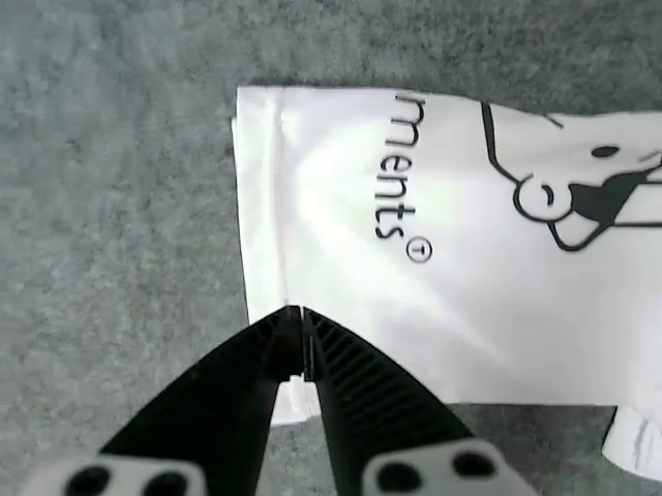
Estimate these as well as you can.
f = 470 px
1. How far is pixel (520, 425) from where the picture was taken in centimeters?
24.2 cm
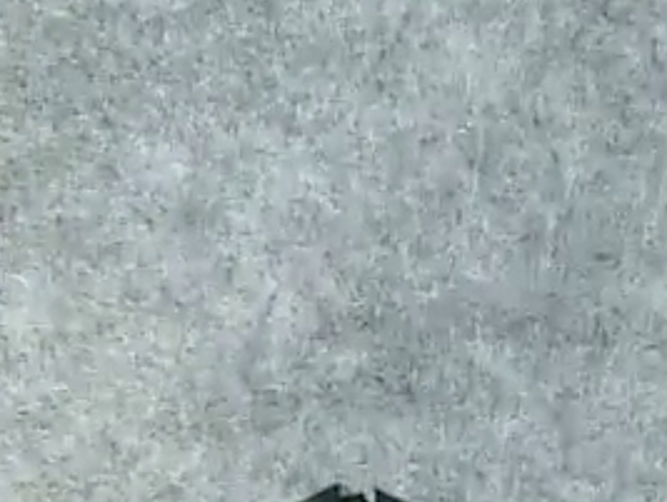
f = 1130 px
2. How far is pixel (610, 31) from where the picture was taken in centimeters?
21.7 cm
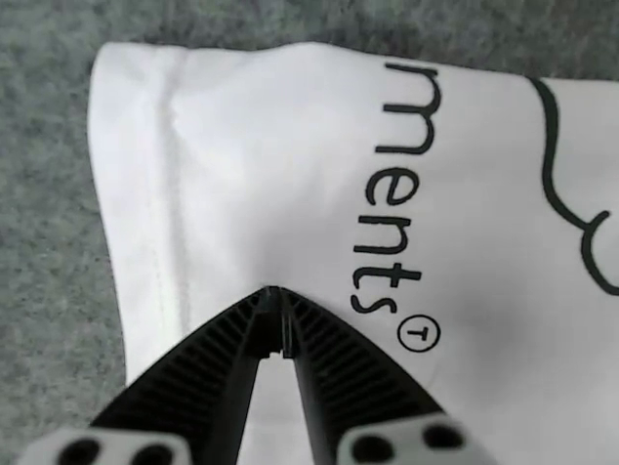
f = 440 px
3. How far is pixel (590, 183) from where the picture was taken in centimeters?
11.3 cm
